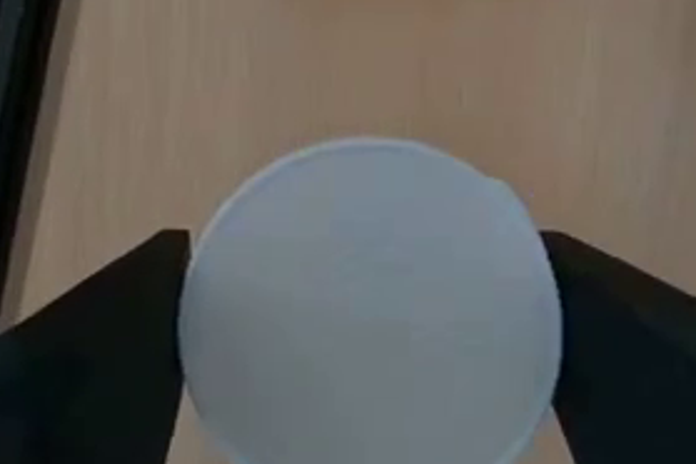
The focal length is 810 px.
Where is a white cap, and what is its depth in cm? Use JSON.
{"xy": [370, 330], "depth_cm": 8.8}
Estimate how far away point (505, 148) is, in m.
0.164
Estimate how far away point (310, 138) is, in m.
0.169
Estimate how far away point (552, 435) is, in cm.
15.8
